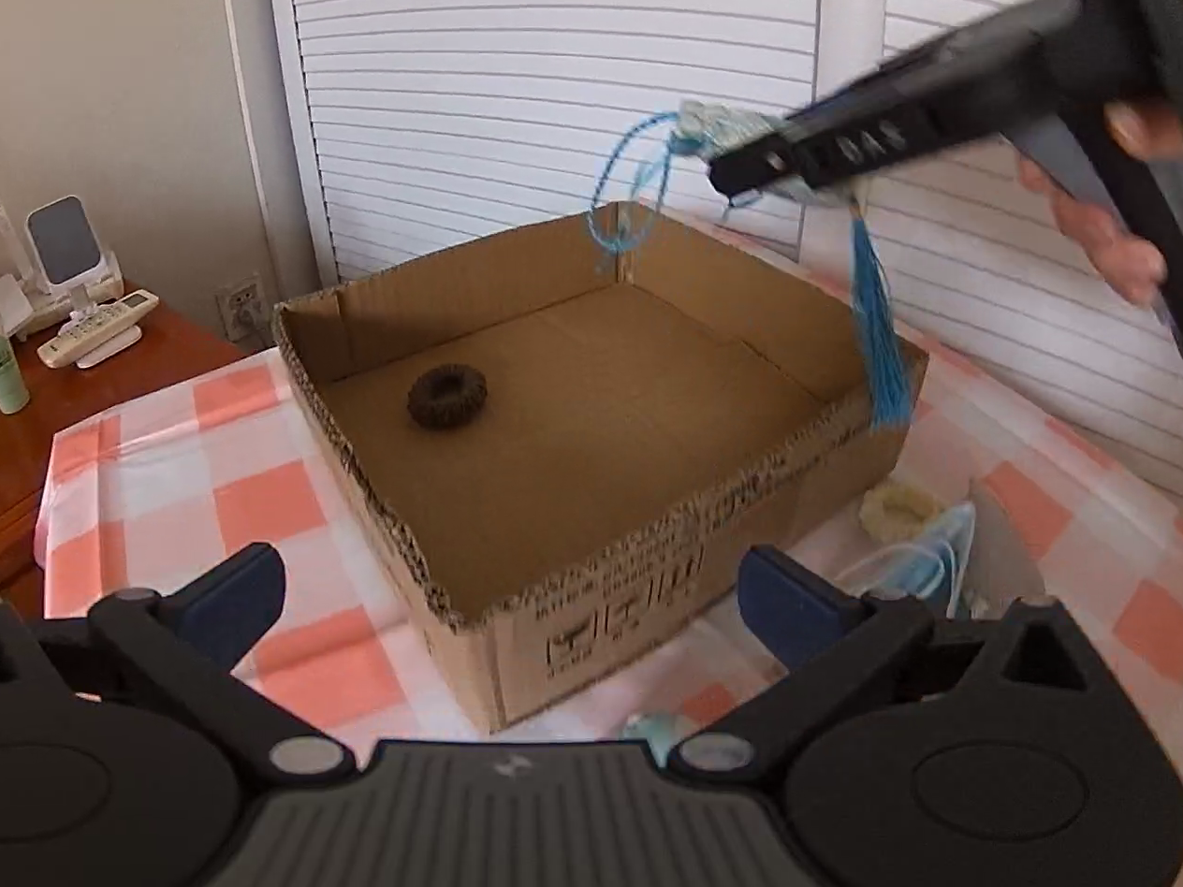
Would you say the dark scrunchie is wider than 2.9 cm? Answer in JSON.

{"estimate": true}

Please estimate how far the pink-checked cloth @ x=210, y=478 lies from the cardboard box @ x=641, y=562. [cm] Answer in JSON.

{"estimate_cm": 26.1}

